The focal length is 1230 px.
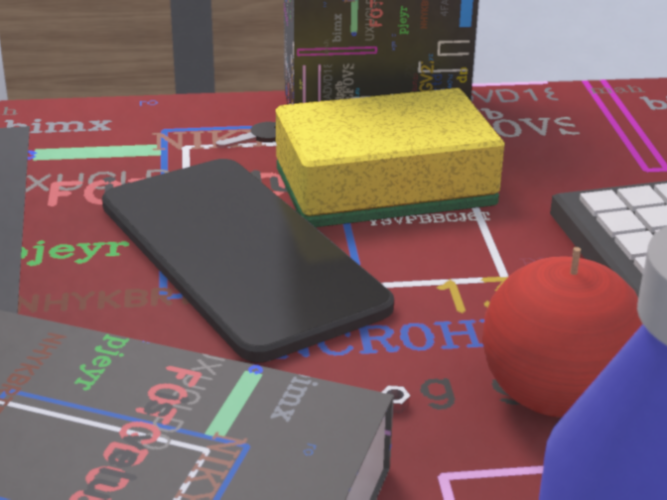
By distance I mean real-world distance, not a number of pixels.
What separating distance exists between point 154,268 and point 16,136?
153 mm

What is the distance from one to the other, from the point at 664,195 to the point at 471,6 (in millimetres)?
136

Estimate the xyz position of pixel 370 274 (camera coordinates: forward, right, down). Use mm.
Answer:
(526, 16, 10)

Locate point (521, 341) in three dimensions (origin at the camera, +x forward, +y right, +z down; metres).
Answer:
(0.431, 0.066, 0.032)

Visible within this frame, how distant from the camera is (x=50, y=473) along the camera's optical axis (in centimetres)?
37.9

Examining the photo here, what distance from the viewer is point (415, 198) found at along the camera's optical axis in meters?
0.577

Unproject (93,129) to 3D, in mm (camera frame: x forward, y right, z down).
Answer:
(656, -128, -64)

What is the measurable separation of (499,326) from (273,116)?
0.885 feet

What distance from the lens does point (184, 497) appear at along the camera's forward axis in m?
0.371

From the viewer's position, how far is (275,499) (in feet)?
1.216

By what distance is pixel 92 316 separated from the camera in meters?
0.509

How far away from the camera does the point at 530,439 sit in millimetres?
447

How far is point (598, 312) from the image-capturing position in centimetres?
42.7

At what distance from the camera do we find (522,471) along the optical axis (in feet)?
1.419

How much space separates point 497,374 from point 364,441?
0.244 feet

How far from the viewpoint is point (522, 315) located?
433mm

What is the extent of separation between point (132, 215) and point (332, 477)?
8.78 inches
